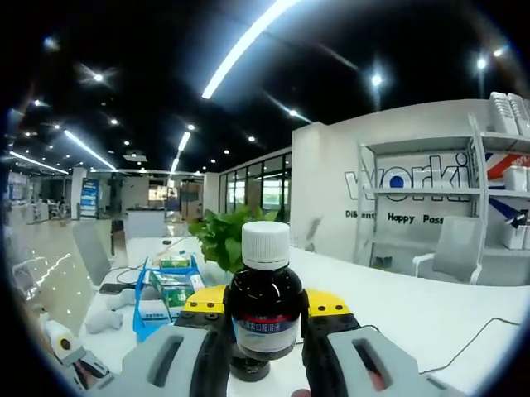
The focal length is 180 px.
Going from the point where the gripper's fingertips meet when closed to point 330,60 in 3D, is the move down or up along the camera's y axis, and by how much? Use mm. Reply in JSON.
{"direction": "up", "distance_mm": 1811}

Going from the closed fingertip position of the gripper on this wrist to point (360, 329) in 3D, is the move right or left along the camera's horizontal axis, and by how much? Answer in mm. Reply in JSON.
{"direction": "right", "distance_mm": 26}

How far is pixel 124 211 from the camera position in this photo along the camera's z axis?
4.97 m

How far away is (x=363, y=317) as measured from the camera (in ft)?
1.25

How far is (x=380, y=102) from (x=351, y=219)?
6.433 ft

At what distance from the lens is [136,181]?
5.35m

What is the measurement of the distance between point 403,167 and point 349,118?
1310 mm

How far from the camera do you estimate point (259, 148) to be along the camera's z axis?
5016 millimetres

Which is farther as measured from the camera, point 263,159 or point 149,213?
point 263,159

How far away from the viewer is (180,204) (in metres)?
5.93

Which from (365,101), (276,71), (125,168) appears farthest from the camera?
(125,168)

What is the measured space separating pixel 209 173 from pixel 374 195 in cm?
611.6

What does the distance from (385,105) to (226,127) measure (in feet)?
10.96

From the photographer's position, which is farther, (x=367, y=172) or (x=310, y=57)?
(x=367, y=172)

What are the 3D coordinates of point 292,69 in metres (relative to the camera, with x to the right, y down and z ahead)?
(0.271, -1.790, 1.801)

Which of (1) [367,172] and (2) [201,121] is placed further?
(2) [201,121]

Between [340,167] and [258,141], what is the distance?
2556mm

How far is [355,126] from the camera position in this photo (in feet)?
8.05

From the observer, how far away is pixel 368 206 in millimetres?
2288

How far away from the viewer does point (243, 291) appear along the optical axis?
0.282ft

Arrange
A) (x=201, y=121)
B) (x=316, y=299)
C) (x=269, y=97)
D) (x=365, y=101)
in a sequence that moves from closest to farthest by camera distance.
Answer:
1. (x=316, y=299)
2. (x=365, y=101)
3. (x=269, y=97)
4. (x=201, y=121)

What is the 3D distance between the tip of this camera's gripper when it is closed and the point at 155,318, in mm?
385

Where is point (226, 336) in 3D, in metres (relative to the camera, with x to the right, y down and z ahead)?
(-0.021, 0.061, 0.062)

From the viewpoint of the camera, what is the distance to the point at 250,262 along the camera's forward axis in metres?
0.09

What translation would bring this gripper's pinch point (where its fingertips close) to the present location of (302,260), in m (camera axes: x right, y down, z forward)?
(0.154, 0.264, 0.810)

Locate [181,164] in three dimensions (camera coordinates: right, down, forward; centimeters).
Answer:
(-354.8, -152.1, 604.0)

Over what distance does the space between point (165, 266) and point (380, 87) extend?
2880mm
